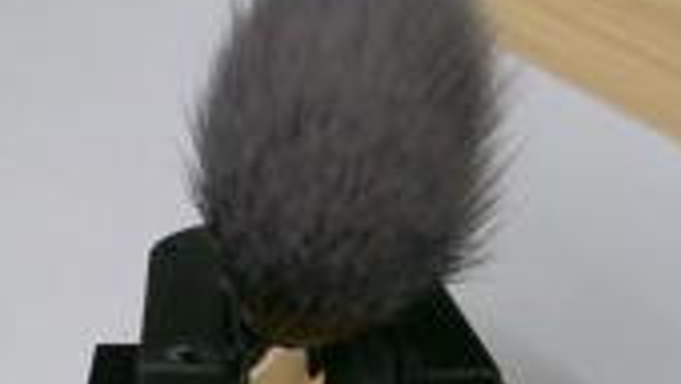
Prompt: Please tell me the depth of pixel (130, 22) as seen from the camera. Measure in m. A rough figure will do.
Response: 0.43

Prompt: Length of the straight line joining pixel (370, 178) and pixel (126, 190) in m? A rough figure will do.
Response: 0.31

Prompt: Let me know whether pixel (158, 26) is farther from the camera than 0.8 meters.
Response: Nope.

